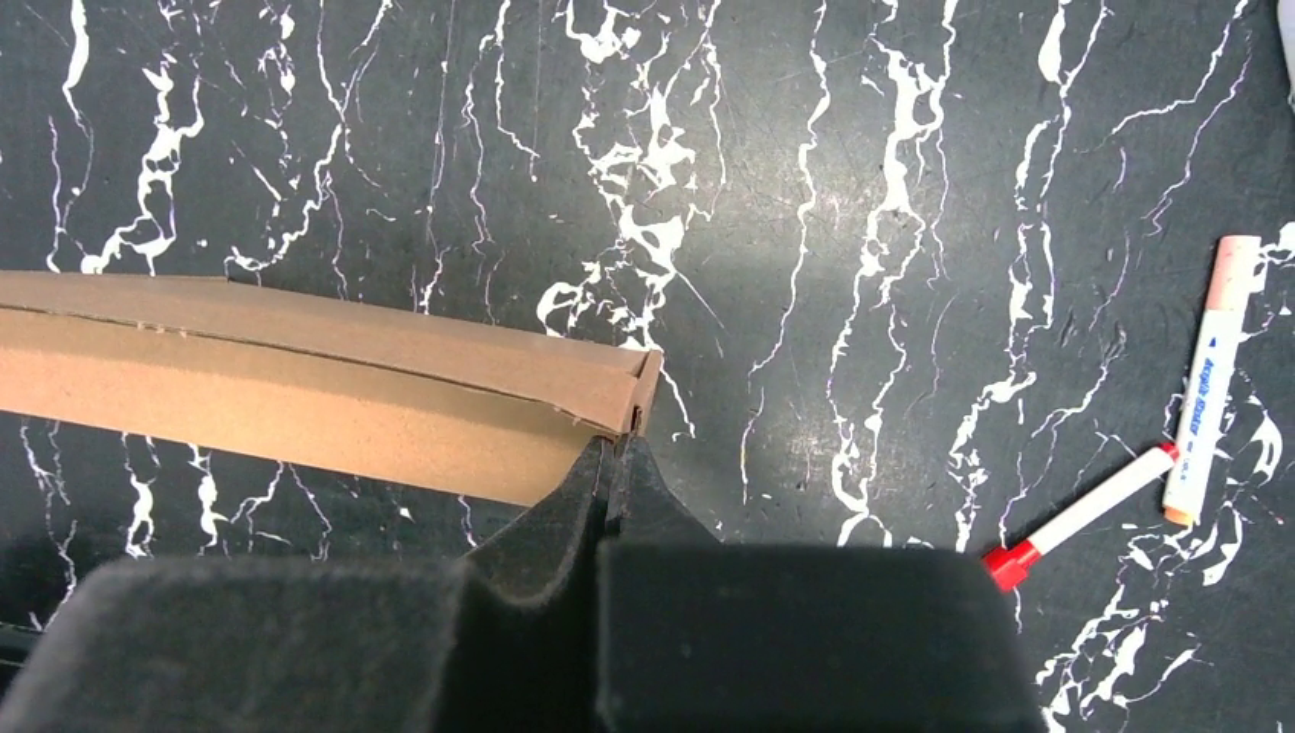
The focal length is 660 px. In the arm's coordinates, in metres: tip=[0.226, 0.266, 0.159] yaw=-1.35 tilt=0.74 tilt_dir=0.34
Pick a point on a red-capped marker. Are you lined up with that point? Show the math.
Red-capped marker: pixel (1077, 518)
Spot straight below the gripper: (659, 366)
Gap right in the picture ≈ 0.184 m
Gap up in the picture ≈ -0.065 m
Picture right, in the arm's axes = (cos(yaw), sin(yaw)) = (cos(-1.35), sin(-1.35)) = (0.219, -0.976)
Picture up, in the arm's axes = (-sin(yaw), cos(yaw)) = (0.976, 0.219)
Move = gap right × picture right + gap up × picture up = 0.184 × (0.219, -0.976) + (-0.065) × (0.976, 0.219) = (-0.023, -0.194) m
Goal = tip + move = (0.226, 0.266) + (-0.023, -0.194) = (0.203, 0.072) m
Length of the move = √((-0.023)² + (-0.194)²) = 0.195 m
Lined up (within 0.02 m)? 0.195 ≥ 0.02, so no
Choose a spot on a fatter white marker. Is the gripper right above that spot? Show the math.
Fatter white marker: pixel (1208, 405)
Spot straight below the gripper: (659, 366)
Gap right in the picture ≈ 0.231 m
Gap up in the picture ≈ -0.014 m
Picture right, in the arm's axes = (cos(yaw), sin(yaw)) = (cos(-1.35), sin(-1.35)) = (0.219, -0.976)
Picture up, in the arm's axes = (-sin(yaw), cos(yaw)) = (0.976, 0.219)
Move = gap right × picture right + gap up × picture up = 0.231 × (0.219, -0.976) + (-0.014) × (0.976, 0.219) = (0.037, -0.229) m
Goal = tip + move = (0.226, 0.266) + (0.037, -0.229) = (0.263, 0.037) m
Length of the move = √(0.037² + (-0.229)²) = 0.232 m
Lined up (within 0.02 m)? 0.232 ≥ 0.02, so no
